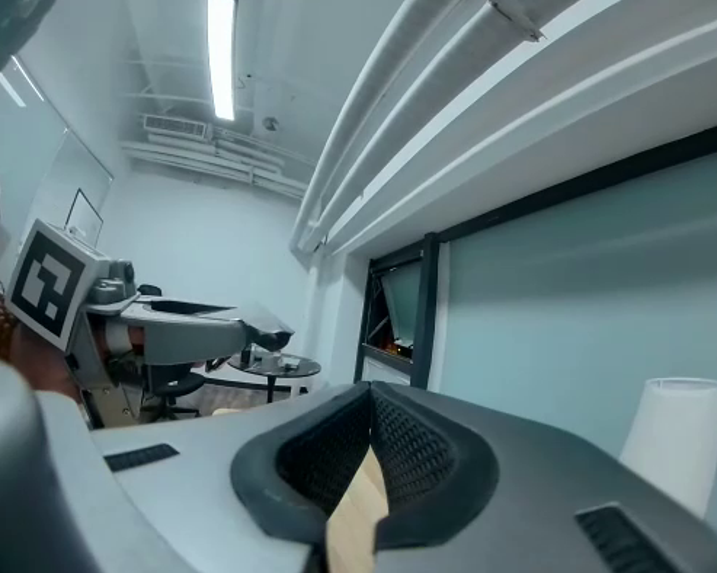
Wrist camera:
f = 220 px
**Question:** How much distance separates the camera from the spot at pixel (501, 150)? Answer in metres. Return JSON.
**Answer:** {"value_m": 0.63}

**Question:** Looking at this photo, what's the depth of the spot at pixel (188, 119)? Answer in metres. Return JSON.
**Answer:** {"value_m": 1.80}

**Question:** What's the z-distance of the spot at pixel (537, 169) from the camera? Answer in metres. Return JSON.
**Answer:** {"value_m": 0.61}

